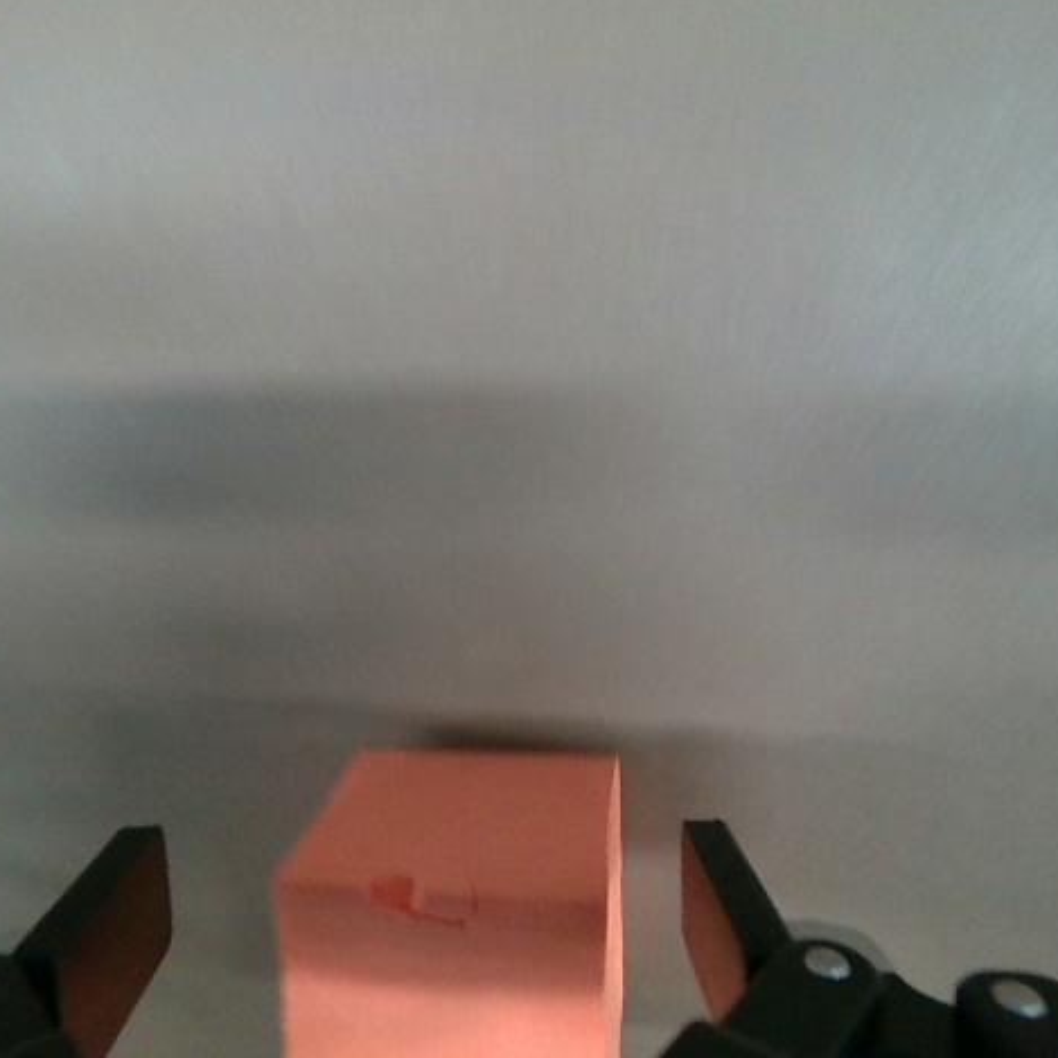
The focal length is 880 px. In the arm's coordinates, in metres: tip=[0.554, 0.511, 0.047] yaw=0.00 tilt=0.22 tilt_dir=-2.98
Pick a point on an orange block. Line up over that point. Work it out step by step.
Orange block: pixel (452, 910)
Spot straight below the gripper: (426, 837)
Offset right in the picture ≈ 0.011 m
Offset up in the picture ≈ 0.000 m
Picture right, in the arm's axes = (cos(yaw), sin(yaw)) = (cos(0.00), sin(0.00)) = (1.000, 0.000)
Picture up, in the arm's axes = (-sin(yaw), cos(yaw)) = (0.000, 1.000)
Move = offset right · picture right + offset up · picture up = 0.011 · (1.000, 0.000) + 0.000 · (0.000, 1.000) = (0.011, 0.000) m
Target = tip + move = (0.554, 0.511) + (0.011, 0.000) = (0.565, 0.511) m
Length of the move = √(0.011² + 0.000²) = 0.011 m
Lined up before the move (within 0.02 m)? 0.011 < 0.02, so yes
